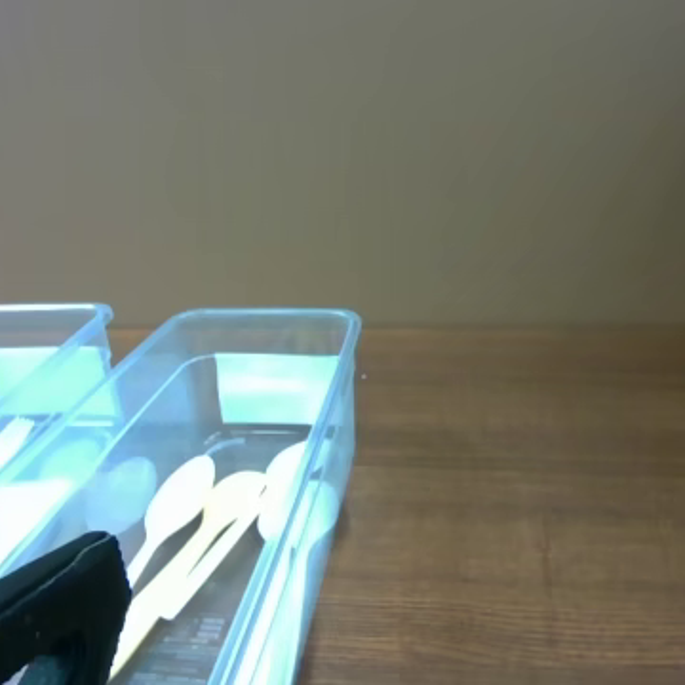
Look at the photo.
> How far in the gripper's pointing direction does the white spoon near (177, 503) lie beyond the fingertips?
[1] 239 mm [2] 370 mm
[1]
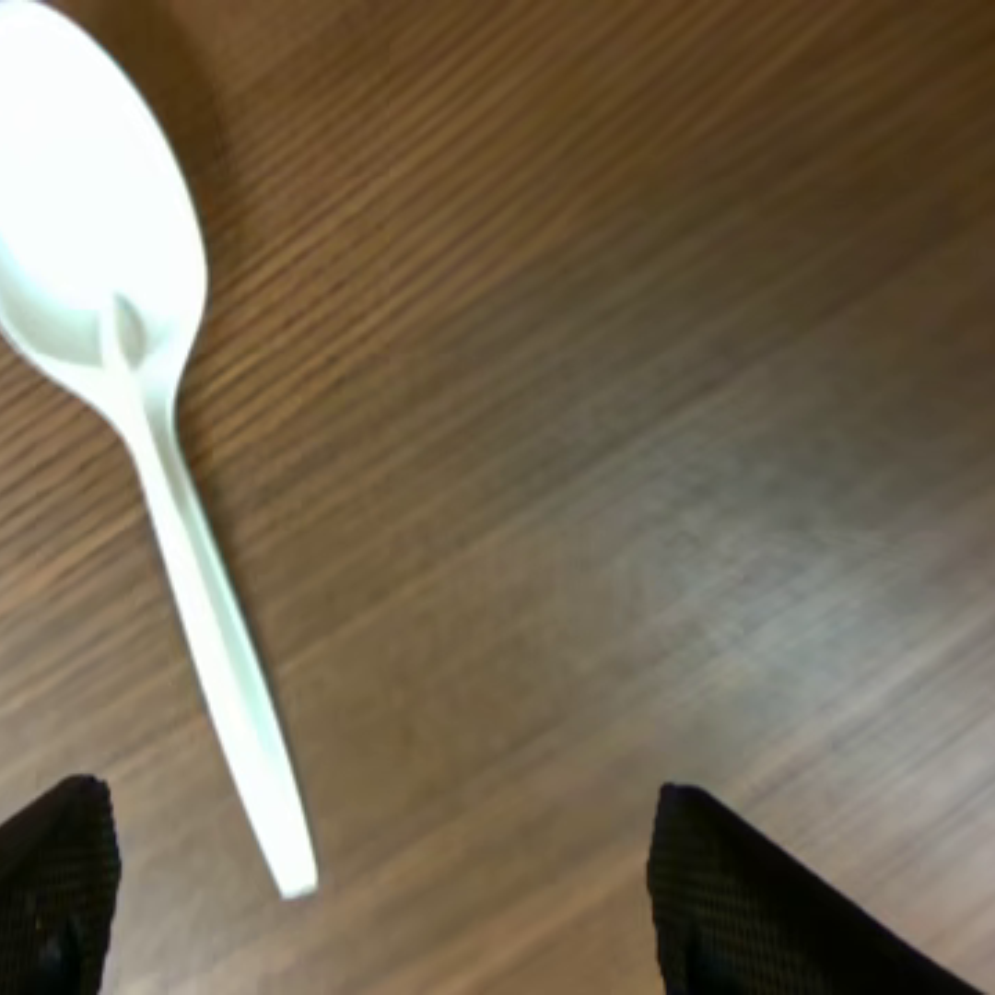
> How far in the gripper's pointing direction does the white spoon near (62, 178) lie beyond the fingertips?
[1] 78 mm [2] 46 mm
[1]
